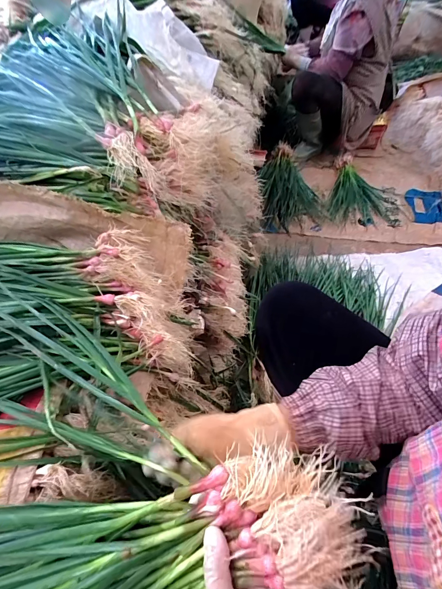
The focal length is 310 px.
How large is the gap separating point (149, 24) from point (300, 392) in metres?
0.926

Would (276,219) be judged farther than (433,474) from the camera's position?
Yes

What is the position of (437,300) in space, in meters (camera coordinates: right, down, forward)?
(0.737, 0.021, 0.984)

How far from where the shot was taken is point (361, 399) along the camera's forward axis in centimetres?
34.2

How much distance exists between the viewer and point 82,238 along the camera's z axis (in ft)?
1.848

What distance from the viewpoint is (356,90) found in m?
1.394

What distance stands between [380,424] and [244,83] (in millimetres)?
1009

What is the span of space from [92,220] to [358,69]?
1.421 metres

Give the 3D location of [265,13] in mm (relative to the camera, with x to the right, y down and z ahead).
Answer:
(278, -1663, 1900)

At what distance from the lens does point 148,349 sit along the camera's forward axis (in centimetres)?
49.2

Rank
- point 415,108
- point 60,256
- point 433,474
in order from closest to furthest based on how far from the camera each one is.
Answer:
point 433,474, point 60,256, point 415,108

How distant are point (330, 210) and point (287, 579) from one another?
135.3 centimetres

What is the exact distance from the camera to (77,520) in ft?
0.955

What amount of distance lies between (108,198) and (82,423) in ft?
1.188

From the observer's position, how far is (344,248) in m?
1.218

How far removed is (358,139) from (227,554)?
1.797m

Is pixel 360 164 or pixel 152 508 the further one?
pixel 360 164

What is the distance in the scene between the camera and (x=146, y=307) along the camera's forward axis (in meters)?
0.488

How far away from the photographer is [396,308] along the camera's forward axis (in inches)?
39.25

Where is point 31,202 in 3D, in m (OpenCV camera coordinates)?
(-0.308, -0.148, 0.537)

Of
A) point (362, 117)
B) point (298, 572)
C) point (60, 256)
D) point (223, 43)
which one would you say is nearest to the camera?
point (298, 572)

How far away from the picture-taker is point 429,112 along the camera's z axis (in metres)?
1.582
